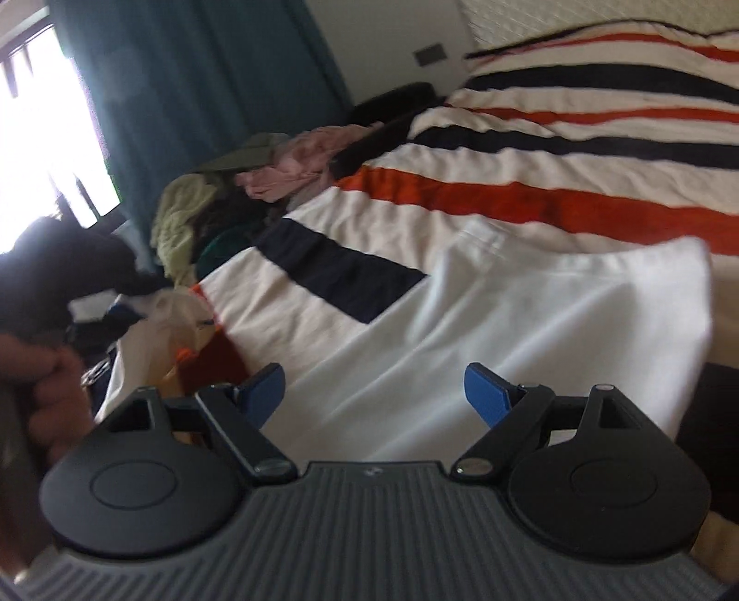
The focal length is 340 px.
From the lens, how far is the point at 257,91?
1.508 meters

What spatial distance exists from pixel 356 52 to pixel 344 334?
1.835m

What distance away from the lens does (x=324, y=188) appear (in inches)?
45.76

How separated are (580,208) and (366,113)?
5.410 ft

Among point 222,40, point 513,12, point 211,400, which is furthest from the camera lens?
point 222,40

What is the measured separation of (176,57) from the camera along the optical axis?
1181 millimetres

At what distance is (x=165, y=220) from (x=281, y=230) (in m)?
0.924

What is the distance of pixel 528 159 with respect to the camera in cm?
45.3

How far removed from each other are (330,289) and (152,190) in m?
1.342

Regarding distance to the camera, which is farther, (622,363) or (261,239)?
(261,239)

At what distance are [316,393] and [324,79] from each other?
1.970m

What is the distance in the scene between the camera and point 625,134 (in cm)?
39.9

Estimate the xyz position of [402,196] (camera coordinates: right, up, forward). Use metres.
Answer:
(0.041, 0.141, 0.521)

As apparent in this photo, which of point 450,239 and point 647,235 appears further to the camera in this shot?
point 450,239

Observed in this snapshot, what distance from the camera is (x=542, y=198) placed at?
1.172ft

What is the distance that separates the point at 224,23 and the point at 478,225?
1.875 m

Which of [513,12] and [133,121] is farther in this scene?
[133,121]

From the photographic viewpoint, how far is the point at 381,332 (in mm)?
279

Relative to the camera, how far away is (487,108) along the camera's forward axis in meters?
0.727

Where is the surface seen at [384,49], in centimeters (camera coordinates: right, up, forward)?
(4.3, 120.9, 144.7)

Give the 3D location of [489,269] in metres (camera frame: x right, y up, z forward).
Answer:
(0.099, 0.016, 0.289)

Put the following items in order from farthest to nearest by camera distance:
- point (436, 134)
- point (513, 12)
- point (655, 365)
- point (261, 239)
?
point (513, 12) > point (436, 134) > point (261, 239) > point (655, 365)

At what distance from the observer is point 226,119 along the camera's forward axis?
56.48 inches
